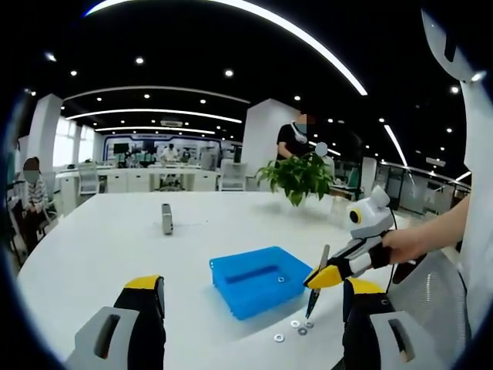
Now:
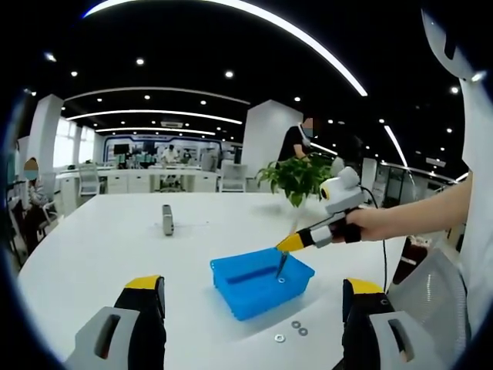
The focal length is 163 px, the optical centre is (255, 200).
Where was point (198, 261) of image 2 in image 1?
[197, 260]
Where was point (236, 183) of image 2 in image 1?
[235, 182]
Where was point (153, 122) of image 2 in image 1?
[153, 121]
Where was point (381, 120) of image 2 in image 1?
[381, 119]
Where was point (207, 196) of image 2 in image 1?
[207, 195]
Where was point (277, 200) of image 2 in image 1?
[277, 199]
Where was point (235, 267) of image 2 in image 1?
[234, 266]
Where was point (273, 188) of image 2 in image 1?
[273, 187]
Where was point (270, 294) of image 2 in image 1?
[270, 293]
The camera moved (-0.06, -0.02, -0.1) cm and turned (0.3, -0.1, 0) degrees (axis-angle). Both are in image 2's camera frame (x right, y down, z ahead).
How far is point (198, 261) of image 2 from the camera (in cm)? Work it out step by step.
In image 1: (197, 260)
Lens distortion: too large to triangulate
Depth ≈ 34.9 cm
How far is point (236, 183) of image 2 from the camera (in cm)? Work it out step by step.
In image 1: (235, 182)
Lens distortion: small
Without the rotation = (235, 182) rotated by (-0.3, 0.1, 0) degrees = (235, 183)
Parallax in x = 235 − 236 = -1 px, too small to triangulate
Depth ≈ 298.7 cm
